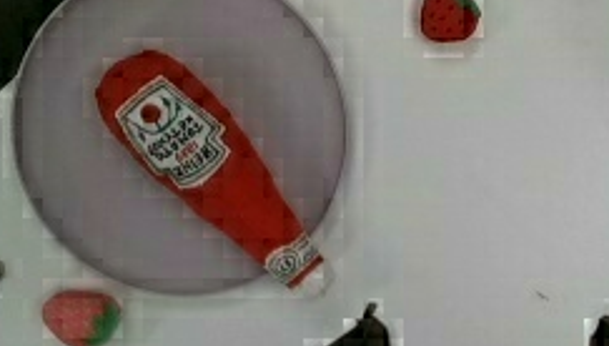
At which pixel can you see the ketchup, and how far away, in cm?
(206, 171), 51.5 cm

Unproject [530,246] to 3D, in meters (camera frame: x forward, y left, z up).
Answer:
(0.574, -0.170, -0.056)

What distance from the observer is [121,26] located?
1.774 feet

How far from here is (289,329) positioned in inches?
22.76

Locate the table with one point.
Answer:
(577, 169)

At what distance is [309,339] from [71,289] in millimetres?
177

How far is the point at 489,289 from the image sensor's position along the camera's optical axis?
1.867ft

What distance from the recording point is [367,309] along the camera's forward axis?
569 millimetres

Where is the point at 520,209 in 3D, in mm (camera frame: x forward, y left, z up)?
(577, -163, -27)

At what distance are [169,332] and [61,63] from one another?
8.05 inches

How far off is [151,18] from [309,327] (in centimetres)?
24.9

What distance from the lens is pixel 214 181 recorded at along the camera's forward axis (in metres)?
0.52

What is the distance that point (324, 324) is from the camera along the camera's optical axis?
57.7 centimetres

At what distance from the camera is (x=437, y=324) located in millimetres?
572

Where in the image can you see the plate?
(71,206)

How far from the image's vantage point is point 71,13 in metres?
0.54

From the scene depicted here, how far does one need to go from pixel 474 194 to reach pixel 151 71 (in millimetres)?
250
